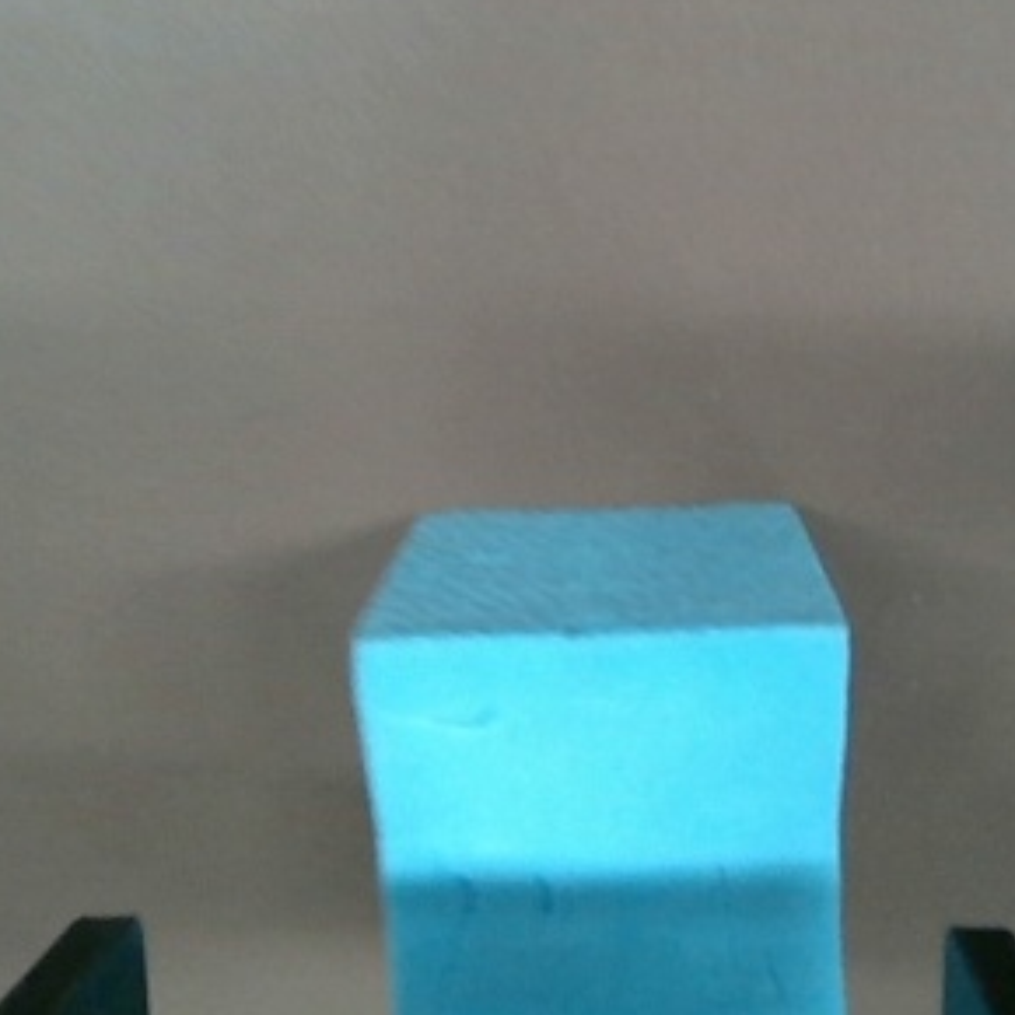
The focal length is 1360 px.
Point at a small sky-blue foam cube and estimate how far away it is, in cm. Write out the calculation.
Pixel: (603, 694)
Edges: (375, 805), (840, 794)
Span in the image = √((840 - 375)² + (805 - 794)²) = 465 px
Real span ≈ 5.6 cm
Distance from the camera = focal length × real span / span in the image = 1360 × 5.6 / 465 = 16.4 cm
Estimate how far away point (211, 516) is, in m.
0.212
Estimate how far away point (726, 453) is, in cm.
21.1
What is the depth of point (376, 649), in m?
0.160
